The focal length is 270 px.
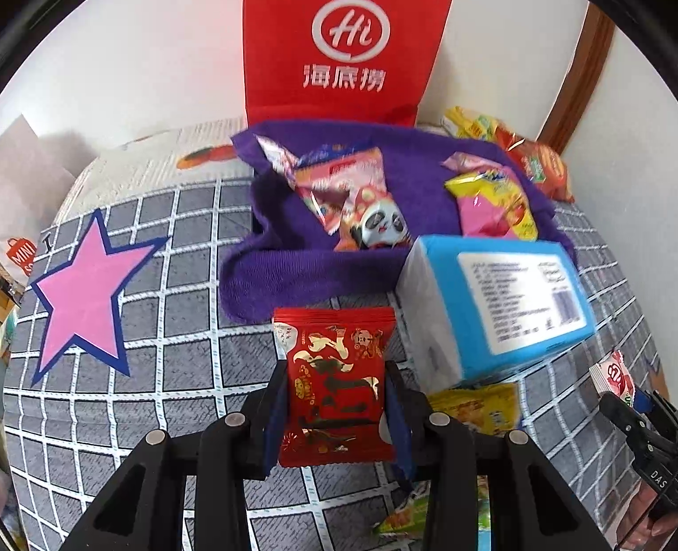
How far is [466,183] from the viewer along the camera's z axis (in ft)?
0.807

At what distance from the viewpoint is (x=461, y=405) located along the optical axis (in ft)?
0.397

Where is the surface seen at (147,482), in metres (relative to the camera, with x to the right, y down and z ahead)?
(-0.049, 0.050, 0.040)

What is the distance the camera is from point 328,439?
94 mm

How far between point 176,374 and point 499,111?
0.690 m

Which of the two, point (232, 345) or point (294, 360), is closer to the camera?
point (294, 360)

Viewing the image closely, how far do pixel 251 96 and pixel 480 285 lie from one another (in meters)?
0.300

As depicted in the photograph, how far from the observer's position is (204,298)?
0.572ft

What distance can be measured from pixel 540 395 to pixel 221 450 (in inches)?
8.97

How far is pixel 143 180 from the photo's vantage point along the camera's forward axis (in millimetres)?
247

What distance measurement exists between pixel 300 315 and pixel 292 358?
21 millimetres

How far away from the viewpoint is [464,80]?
14.76 inches

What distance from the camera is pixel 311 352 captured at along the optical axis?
104mm

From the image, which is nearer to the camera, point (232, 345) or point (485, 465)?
point (485, 465)

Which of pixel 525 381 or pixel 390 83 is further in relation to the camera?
pixel 390 83

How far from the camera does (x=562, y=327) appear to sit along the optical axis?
0.136 m

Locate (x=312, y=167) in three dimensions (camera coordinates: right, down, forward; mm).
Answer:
(-18, -76, 181)

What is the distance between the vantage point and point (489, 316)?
0.131m

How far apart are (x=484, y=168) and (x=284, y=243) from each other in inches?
8.78

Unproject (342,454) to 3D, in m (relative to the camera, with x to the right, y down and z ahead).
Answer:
(0.002, 0.072, 0.093)

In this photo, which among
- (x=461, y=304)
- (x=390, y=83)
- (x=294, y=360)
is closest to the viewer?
(x=294, y=360)

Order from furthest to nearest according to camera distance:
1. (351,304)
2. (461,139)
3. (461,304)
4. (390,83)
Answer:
(461,139)
(390,83)
(351,304)
(461,304)
